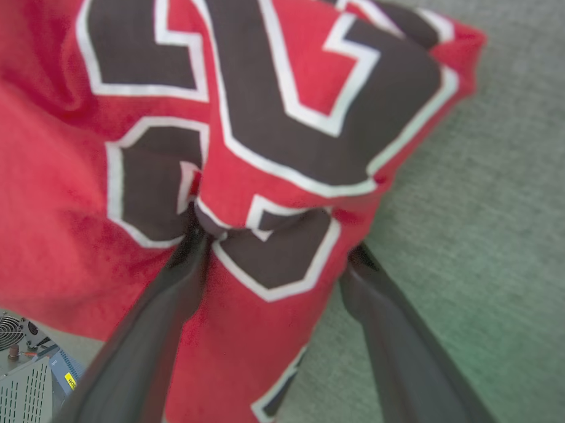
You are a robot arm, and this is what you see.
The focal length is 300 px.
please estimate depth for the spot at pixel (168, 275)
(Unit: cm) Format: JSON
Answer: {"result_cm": 7.8}
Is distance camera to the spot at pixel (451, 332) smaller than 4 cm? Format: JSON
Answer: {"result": false}
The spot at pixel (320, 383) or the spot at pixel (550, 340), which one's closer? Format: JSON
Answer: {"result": "spot at pixel (550, 340)"}
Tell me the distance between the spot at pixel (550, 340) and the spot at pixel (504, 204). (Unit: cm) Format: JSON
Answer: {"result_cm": 3.9}
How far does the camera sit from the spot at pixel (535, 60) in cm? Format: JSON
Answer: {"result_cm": 7.2}
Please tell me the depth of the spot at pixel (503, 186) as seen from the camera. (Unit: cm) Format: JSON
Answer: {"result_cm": 7.8}
